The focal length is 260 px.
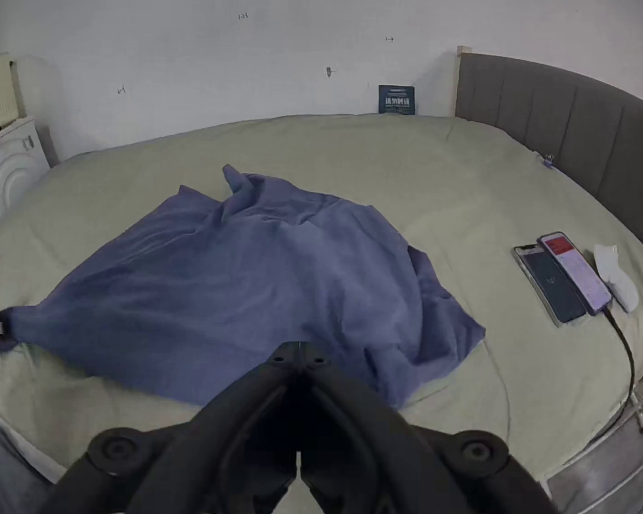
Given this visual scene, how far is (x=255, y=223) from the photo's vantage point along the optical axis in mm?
339

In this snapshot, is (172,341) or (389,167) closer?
(172,341)

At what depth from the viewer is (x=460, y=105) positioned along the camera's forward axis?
2.995ft

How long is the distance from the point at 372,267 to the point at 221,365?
173mm

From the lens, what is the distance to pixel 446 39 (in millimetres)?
816

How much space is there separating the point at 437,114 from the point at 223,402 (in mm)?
1385

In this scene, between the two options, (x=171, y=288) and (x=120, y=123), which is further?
(x=120, y=123)

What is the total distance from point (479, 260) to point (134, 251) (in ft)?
1.62

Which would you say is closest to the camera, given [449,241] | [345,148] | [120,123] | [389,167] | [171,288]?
[171,288]

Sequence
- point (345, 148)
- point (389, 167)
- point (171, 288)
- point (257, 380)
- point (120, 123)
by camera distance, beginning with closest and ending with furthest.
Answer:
point (257, 380), point (171, 288), point (389, 167), point (345, 148), point (120, 123)

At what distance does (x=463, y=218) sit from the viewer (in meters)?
0.38

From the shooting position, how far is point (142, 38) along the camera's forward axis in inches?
26.15

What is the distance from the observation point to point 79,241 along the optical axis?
352 mm

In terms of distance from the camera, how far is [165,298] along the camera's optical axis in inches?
10.30

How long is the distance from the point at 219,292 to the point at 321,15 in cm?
112.4

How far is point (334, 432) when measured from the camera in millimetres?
70

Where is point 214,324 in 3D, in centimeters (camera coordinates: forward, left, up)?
(24.4, 10.7, -7.0)

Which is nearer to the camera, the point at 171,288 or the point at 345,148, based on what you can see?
the point at 171,288

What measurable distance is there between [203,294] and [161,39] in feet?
3.91

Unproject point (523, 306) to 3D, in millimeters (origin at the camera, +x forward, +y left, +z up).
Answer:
(261, -254, -67)

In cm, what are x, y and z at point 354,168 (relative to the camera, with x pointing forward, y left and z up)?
(51.6, -7.1, 18.2)

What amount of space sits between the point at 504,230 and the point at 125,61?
1502mm

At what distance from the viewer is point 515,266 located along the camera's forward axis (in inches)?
12.07
